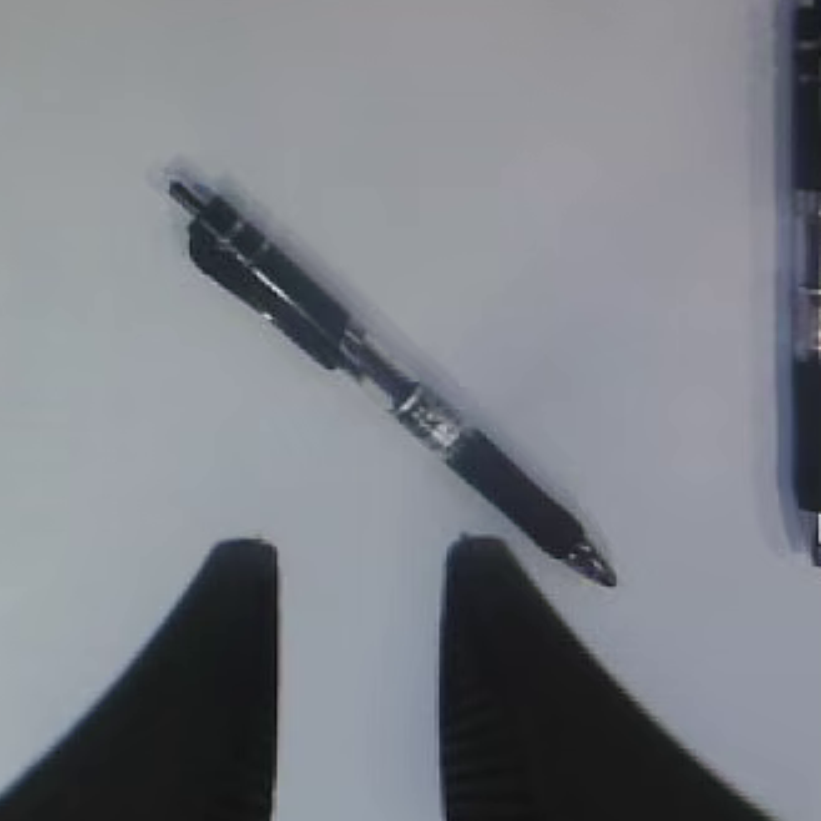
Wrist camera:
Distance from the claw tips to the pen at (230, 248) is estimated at 172 mm.
